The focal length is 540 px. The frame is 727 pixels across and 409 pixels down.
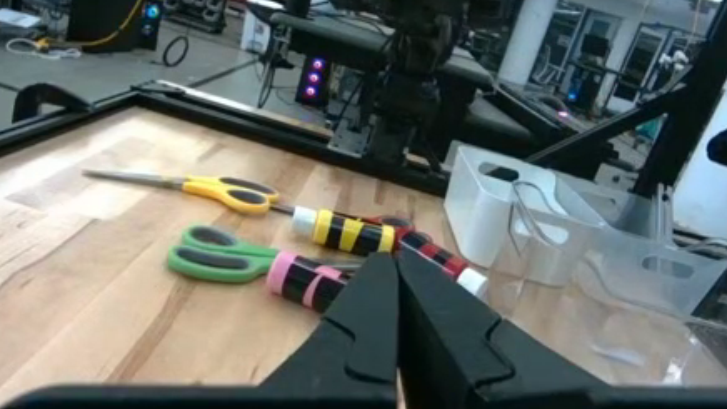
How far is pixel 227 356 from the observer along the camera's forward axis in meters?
0.346

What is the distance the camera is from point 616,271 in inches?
22.42

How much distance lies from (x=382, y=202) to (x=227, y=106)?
0.299 metres

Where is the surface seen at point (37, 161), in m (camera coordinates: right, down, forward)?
(-0.313, -0.041, 0.505)

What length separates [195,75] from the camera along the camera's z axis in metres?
3.777

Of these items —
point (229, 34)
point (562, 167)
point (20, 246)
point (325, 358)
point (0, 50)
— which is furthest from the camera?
point (229, 34)

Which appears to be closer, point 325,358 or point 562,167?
point 325,358

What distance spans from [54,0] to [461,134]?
3892mm

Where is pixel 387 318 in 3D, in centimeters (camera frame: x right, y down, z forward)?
(0.3, 1.6, 7.7)

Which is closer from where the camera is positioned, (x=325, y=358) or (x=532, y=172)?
(x=325, y=358)

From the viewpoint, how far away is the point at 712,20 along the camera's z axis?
2.126 feet

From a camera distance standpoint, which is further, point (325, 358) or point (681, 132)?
point (681, 132)

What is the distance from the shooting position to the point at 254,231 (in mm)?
507

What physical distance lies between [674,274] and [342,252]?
327mm

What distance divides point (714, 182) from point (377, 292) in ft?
13.754

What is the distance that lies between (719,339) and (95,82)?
3.674 m

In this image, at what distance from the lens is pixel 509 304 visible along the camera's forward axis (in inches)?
20.25

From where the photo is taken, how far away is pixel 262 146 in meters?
0.734

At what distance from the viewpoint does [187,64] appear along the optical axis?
158.13 inches

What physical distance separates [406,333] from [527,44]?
4545 mm

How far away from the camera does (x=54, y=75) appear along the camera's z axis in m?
3.329

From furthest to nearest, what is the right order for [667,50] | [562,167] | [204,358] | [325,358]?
[667,50] > [562,167] > [204,358] > [325,358]

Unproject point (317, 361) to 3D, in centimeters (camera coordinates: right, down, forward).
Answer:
(-0.5, 1.8, 6.4)
